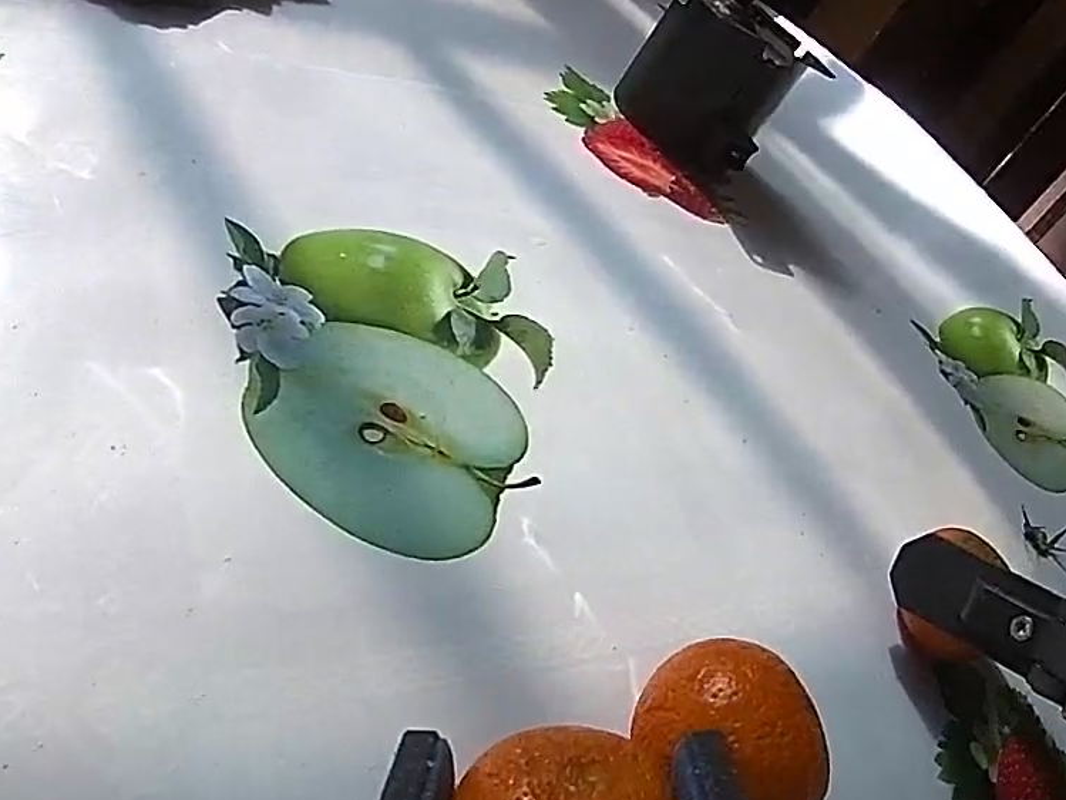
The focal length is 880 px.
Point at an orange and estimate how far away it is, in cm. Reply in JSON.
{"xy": [736, 688], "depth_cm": 13.4}
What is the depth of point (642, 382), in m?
0.213
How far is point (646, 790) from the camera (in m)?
0.112
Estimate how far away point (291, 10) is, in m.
0.249
